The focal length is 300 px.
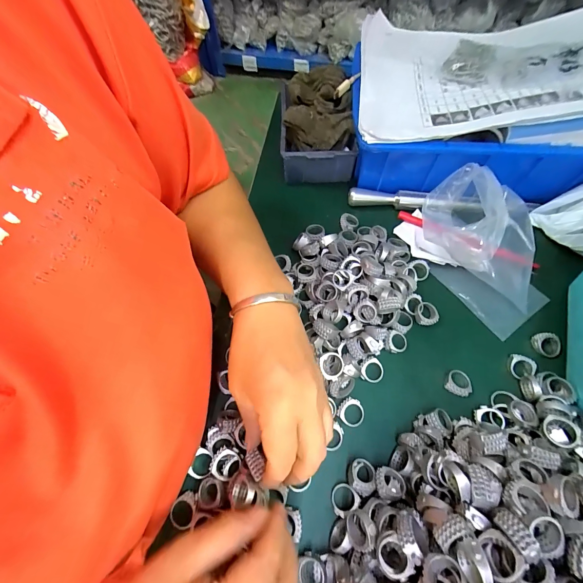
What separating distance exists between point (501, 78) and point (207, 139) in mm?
313

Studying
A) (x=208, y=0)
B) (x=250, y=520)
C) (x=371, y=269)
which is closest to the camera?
(x=250, y=520)

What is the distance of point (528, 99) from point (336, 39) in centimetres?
192.6

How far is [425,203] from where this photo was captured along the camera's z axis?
0.367m

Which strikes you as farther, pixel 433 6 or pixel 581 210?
pixel 433 6

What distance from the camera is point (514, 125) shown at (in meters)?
0.295

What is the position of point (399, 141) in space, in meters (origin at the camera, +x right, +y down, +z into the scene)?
(0.113, -0.157, 0.315)

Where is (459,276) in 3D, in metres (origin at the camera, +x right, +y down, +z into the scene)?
(0.189, -0.016, 0.337)

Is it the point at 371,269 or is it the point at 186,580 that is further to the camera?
the point at 371,269

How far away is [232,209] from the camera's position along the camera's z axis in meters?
0.263

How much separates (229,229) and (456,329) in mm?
256

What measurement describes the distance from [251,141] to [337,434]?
1.662 meters

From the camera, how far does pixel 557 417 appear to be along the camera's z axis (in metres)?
0.245

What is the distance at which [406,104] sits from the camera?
1.099 feet

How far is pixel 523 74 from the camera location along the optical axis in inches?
12.22

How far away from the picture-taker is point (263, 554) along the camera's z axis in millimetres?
176

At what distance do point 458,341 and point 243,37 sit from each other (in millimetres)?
2420

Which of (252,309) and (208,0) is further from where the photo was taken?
(208,0)

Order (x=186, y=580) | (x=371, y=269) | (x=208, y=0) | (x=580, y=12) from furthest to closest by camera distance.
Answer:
(x=208, y=0) → (x=580, y=12) → (x=371, y=269) → (x=186, y=580)

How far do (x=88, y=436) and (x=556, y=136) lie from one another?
1.530 ft

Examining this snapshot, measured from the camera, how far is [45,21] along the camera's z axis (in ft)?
0.388

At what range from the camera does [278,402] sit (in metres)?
0.190

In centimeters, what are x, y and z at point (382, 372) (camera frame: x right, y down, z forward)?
(8.9, 8.0, 29.5)
